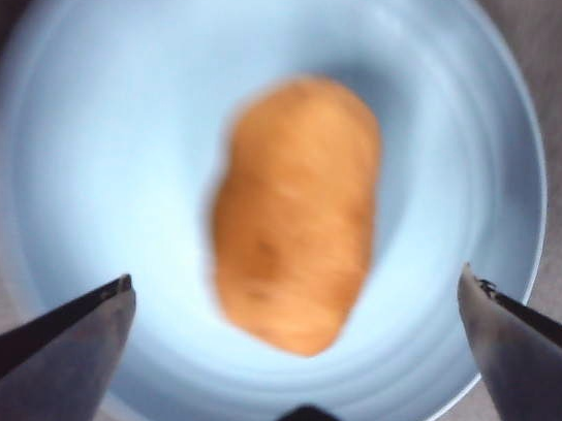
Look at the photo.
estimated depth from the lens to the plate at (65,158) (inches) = 7.5
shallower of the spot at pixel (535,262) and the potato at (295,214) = potato at (295,214)
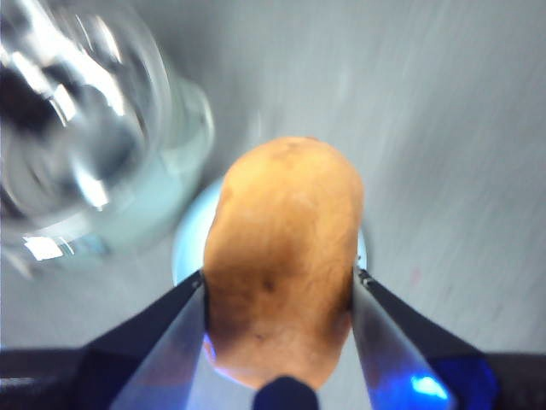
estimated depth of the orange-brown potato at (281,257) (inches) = 5.5
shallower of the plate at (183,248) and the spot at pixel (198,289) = spot at pixel (198,289)
